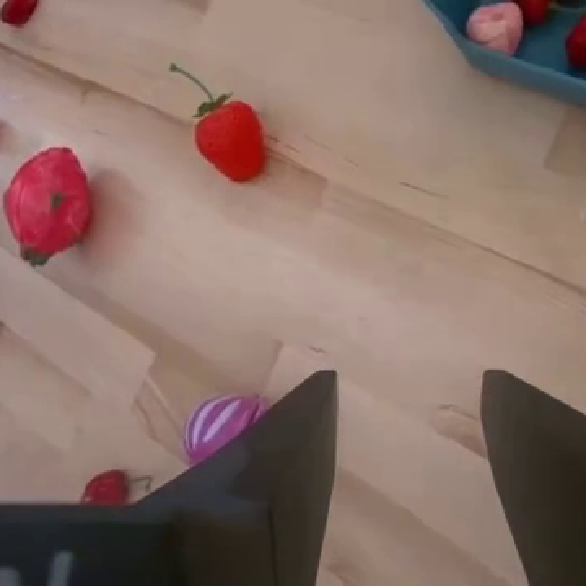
Quick check: is the striped purple ball to the right of the end effector? Write 1 for yes and 0 for no. -> 0
Is the striped purple ball positioned on the right or on the left of the red fruit at [48, 204], as seen in the image? -> right
Does a forward translation of 12 inches leave the gripper's fingertips short of the point level with the red fruit at [48, 204]? Write 1 for yes and 0 for no. -> 0
Looking from the red fruit at [48, 204] in the image, is the striped purple ball up or down? -> down
